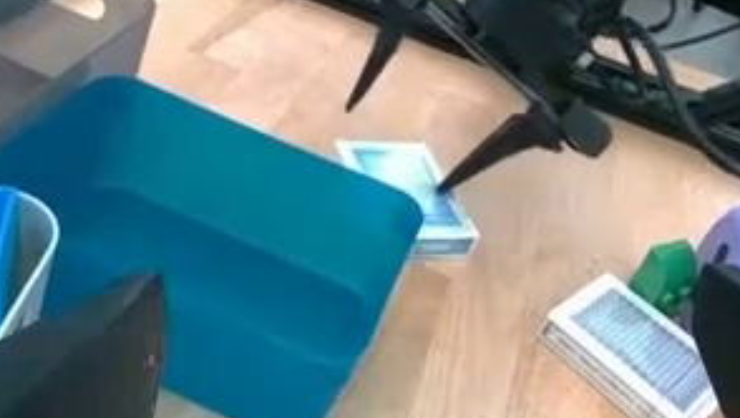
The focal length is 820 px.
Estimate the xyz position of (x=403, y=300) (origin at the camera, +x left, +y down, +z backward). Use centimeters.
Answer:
(-1.8, 5.0, -45.5)

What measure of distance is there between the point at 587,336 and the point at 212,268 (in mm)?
203

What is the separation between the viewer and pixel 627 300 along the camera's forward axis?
0.475m

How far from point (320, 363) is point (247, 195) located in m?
0.147

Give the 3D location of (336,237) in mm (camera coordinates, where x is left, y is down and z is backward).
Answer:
(18, 15, -433)

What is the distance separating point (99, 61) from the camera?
1.388 feet

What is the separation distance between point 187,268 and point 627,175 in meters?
0.359

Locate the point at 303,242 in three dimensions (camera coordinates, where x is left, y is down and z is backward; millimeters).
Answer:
(36, 18, -440)

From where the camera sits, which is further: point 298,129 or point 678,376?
point 298,129

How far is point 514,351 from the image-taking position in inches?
17.61

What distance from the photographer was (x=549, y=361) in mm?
450

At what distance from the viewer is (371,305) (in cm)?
43.3

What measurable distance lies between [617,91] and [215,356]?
480 mm

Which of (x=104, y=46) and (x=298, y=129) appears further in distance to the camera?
(x=298, y=129)

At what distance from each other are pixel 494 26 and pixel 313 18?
26.7 centimetres

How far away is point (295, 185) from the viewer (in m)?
0.425

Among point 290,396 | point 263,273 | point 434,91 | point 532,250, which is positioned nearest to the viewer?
point 290,396

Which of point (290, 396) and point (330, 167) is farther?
point (330, 167)

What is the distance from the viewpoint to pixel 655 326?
46.7 centimetres

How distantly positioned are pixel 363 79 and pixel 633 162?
0.260 meters

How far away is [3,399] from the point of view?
0.070 metres

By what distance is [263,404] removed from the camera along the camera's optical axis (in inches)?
13.45

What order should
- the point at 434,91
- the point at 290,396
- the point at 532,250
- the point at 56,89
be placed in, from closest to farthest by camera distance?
1. the point at 290,396
2. the point at 56,89
3. the point at 532,250
4. the point at 434,91
